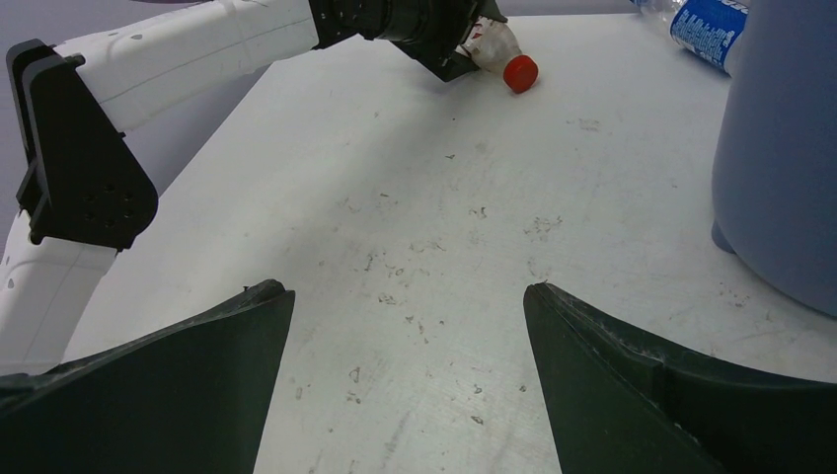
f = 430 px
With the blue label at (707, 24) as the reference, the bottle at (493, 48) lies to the left in the picture.
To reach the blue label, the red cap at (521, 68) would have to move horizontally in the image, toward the right.
